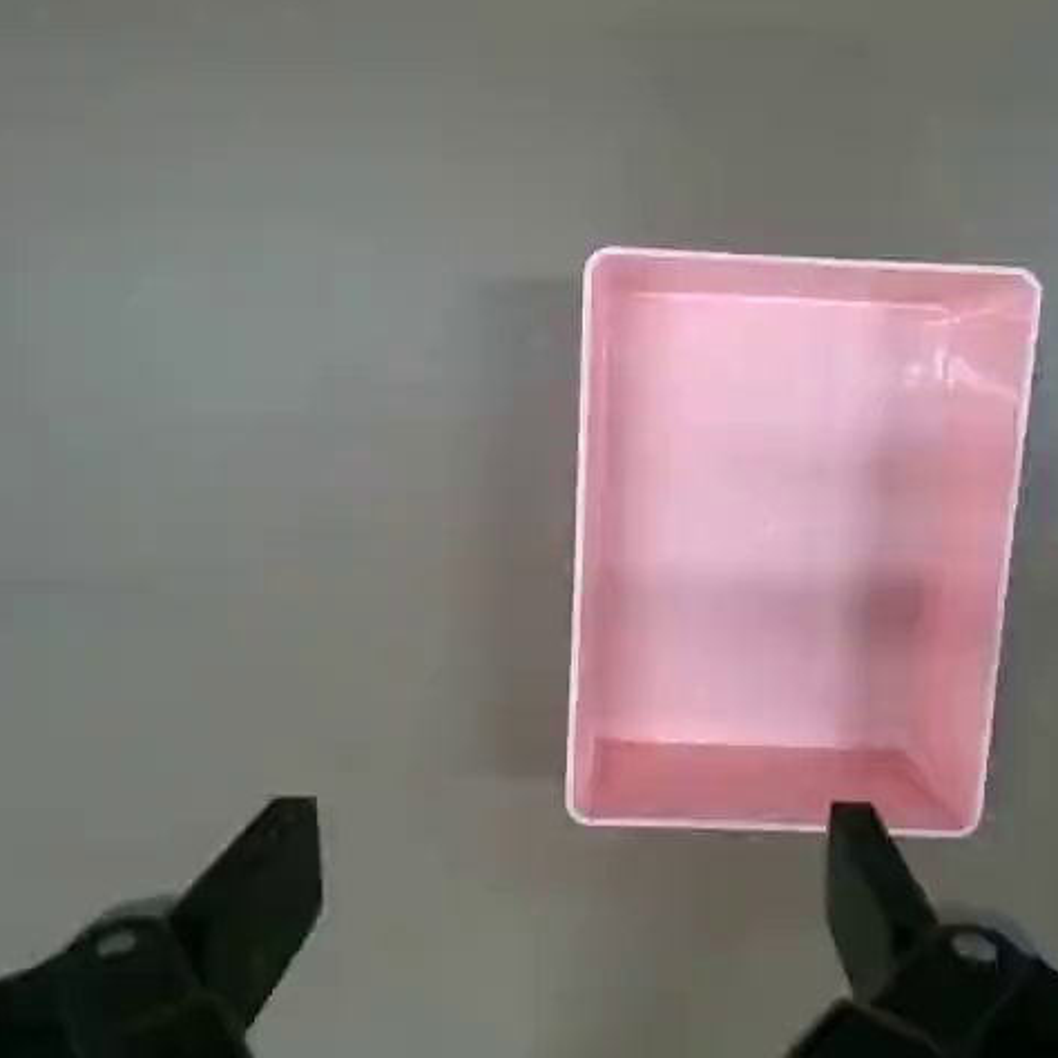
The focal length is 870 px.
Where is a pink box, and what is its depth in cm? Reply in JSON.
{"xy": [800, 536], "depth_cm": 57.2}
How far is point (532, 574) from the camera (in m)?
0.575
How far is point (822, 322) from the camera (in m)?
0.549
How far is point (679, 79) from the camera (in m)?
0.525
